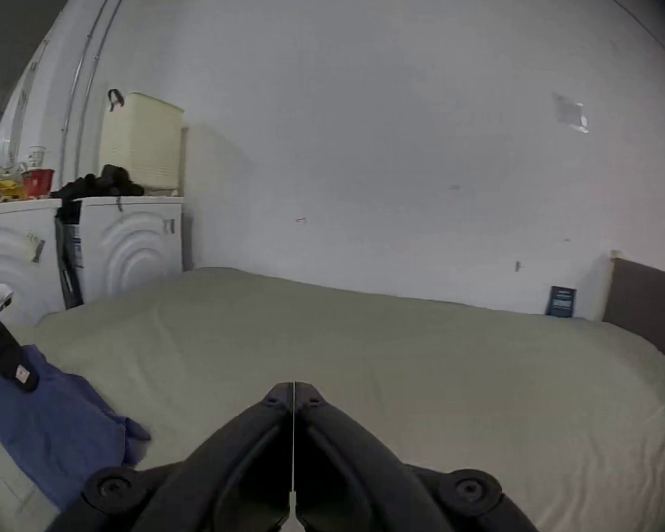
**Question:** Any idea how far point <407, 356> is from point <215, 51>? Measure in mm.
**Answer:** Looks like 1737mm.

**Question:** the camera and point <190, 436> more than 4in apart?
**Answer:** yes

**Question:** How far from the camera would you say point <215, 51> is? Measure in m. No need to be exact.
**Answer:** I'd say 1.04m.

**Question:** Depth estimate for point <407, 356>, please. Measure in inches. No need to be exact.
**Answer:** Depth: 21in.

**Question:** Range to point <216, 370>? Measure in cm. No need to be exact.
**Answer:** I'd estimate 39cm.

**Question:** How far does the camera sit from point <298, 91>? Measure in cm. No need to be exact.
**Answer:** It's roughly 101cm from the lens.

